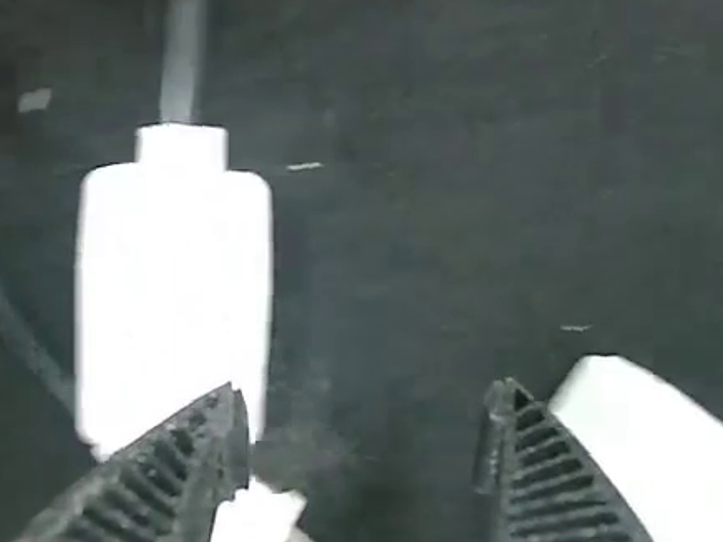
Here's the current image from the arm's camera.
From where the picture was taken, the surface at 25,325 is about 14.2 cm away.
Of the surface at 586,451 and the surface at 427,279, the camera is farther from the surface at 427,279.
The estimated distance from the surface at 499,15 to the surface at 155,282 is 8.0 cm.
